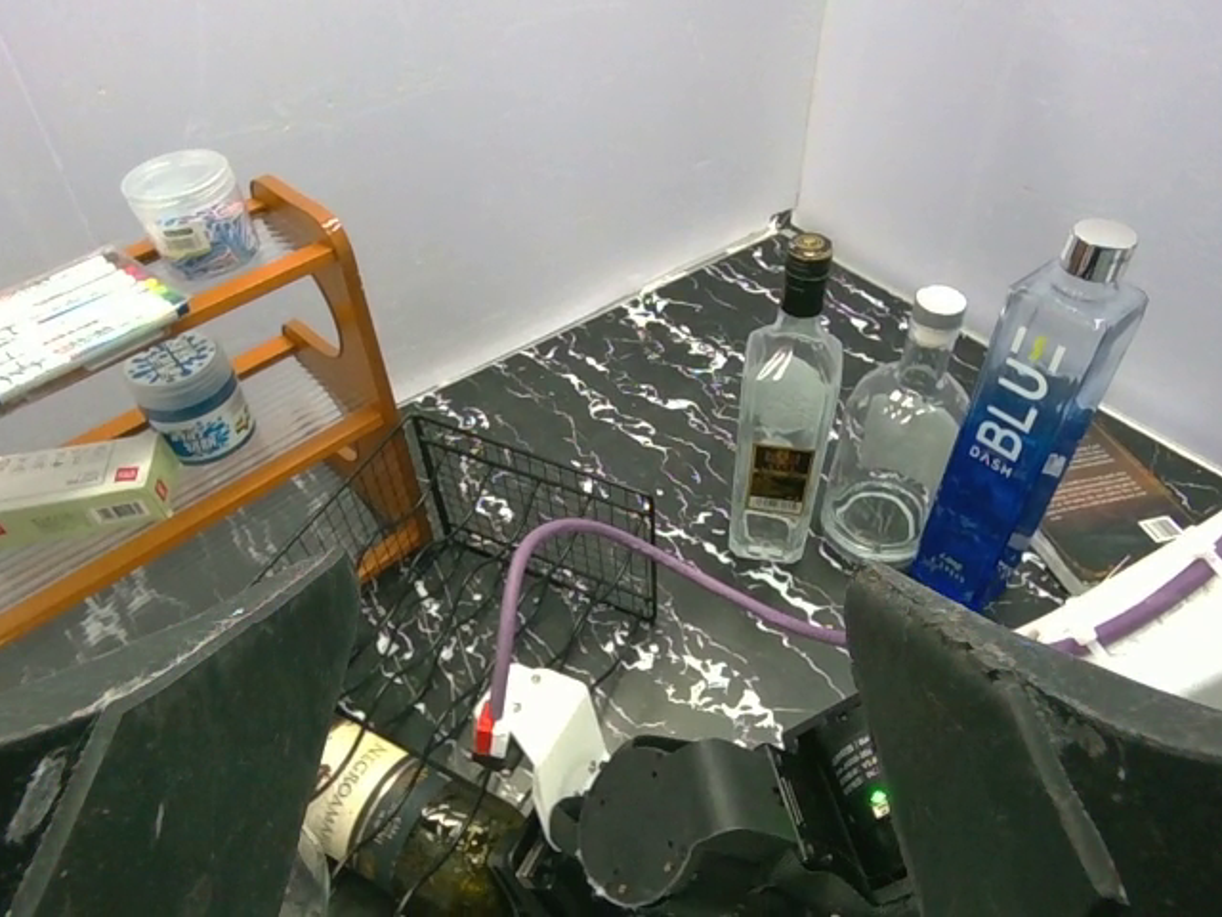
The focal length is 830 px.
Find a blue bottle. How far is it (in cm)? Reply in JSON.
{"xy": [1070, 323], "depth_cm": 45.9}
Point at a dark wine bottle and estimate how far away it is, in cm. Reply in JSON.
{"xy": [411, 822], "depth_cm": 46.3}
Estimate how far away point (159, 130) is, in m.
0.614
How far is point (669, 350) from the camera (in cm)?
89.4
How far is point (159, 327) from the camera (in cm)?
43.8
